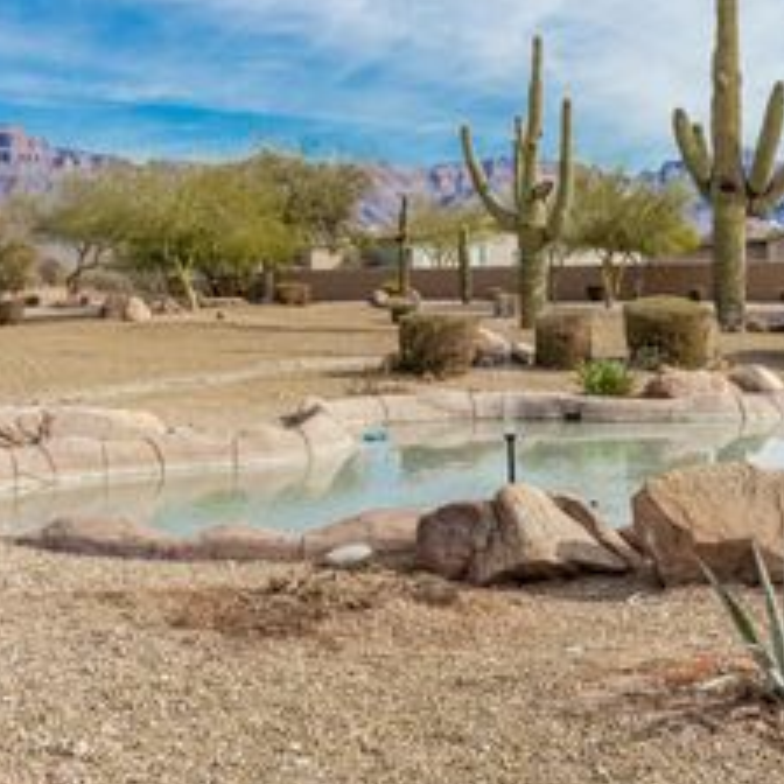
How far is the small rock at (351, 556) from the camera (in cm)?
646.1
